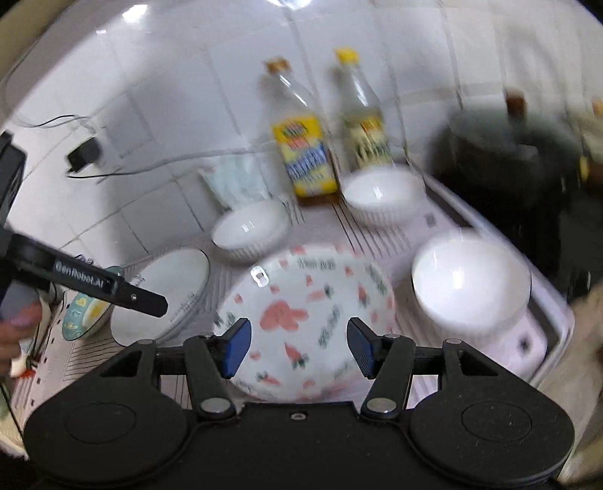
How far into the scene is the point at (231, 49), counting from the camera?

~36.9cm

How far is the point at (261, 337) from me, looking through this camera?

~32.3cm

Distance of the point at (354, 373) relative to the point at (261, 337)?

~12.3cm

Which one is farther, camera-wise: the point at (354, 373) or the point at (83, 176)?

the point at (83, 176)

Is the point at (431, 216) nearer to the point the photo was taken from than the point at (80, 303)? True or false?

true

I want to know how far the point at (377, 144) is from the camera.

~40.6cm

